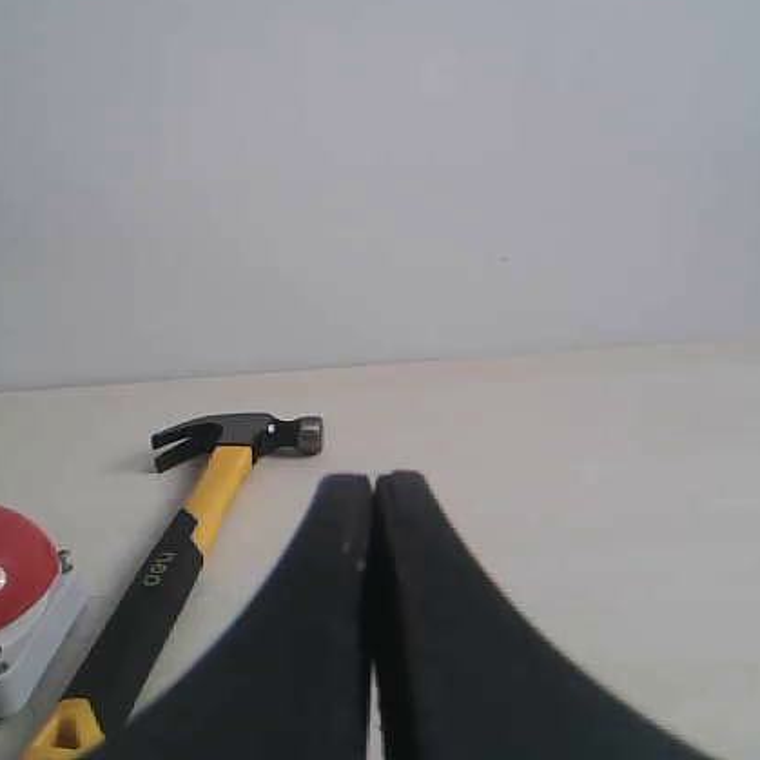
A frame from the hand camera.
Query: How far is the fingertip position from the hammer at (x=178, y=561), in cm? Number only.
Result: 36.9
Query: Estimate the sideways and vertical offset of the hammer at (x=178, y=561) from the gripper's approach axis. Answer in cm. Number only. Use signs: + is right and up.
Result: -9.4, -21.7
